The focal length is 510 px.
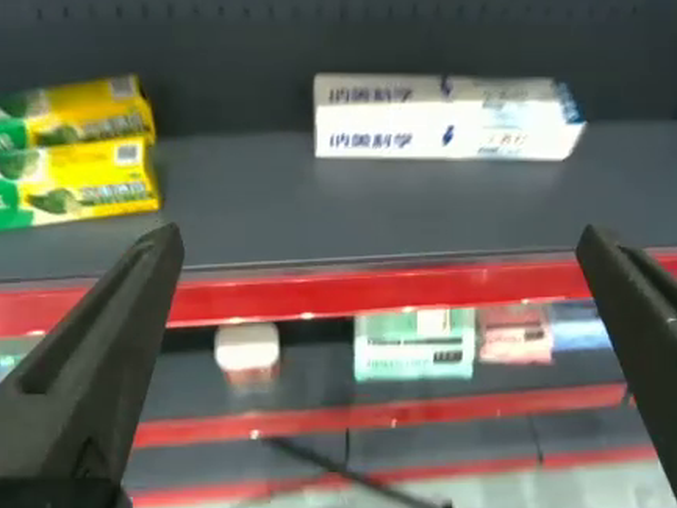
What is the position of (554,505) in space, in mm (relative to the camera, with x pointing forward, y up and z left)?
(1143, -566, -485)

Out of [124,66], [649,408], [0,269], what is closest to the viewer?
[649,408]

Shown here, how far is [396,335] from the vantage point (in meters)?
0.722

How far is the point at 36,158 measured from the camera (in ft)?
1.182

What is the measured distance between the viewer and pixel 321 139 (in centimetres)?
41.4

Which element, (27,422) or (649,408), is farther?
(649,408)

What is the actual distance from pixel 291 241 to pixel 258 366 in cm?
34.6

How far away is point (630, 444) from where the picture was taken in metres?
1.116

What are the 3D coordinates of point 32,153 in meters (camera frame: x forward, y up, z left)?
(0.363, 0.070, 0.214)

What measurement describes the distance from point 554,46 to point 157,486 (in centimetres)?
100.8

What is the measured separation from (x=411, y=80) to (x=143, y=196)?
0.230m

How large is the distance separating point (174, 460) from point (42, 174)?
2.739 ft

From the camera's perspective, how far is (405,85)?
421mm

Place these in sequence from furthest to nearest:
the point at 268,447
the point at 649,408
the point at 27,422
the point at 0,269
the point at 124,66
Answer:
1. the point at 268,447
2. the point at 124,66
3. the point at 0,269
4. the point at 649,408
5. the point at 27,422

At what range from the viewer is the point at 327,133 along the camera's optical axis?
16.12 inches

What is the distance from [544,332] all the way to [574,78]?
40.1 centimetres

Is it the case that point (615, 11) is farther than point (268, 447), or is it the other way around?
point (268, 447)

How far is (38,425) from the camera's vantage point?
0.076 metres

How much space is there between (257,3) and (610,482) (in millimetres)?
1251

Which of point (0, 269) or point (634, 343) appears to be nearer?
point (634, 343)

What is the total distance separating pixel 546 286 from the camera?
39.5 centimetres

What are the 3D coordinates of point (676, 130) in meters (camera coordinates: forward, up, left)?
(0.472, 0.114, -0.312)

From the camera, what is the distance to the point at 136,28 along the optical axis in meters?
0.521
